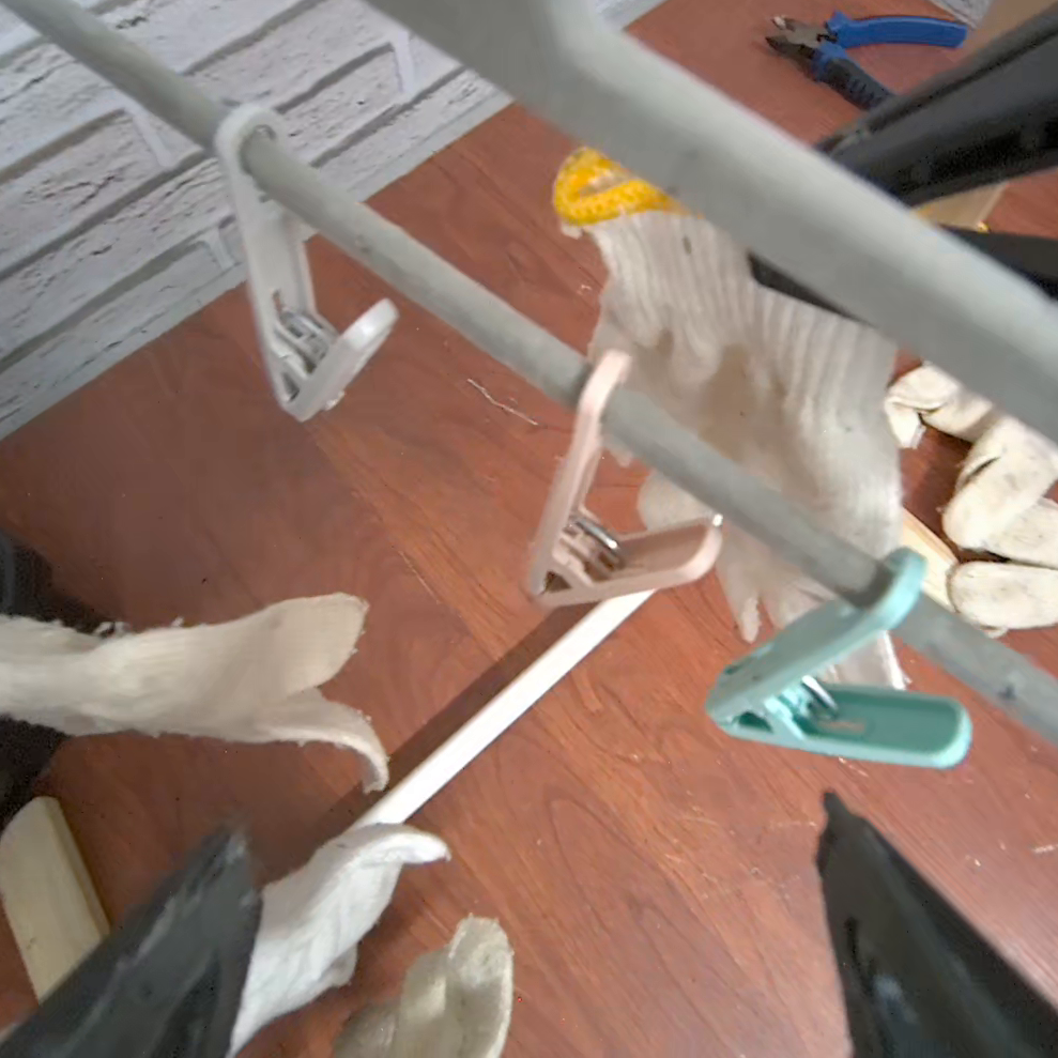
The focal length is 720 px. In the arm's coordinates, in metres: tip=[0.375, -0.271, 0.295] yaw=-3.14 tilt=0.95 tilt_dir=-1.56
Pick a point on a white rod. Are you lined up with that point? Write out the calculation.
White rod: at (500, 713)
Spot straight below the gripper: (554, 842)
Offset right in the image ≈ -0.026 m
Offset up in the image ≈ 0.052 m
Image right, in the arm's axes = (cos(yaw), sin(yaw)) = (cos(-3.14), sin(-3.14)) = (-1.000, -0.002)
Image up, in the arm's axes = (-sin(yaw), cos(yaw)) = (0.002, -1.000)
Move = offset right · image right + offset up · image up = -0.026 · (-1.000, -0.002) + 0.052 · (0.002, -1.000) = (0.026, -0.052) m
Goal = tip + move = (0.375, -0.271) + (0.026, -0.052) = (0.401, -0.323) m
Length of the move = √(0.026² + (-0.052)²) = 0.058 m
Lined up (within 0.02 m)? 0.058 ≥ 0.02, so no
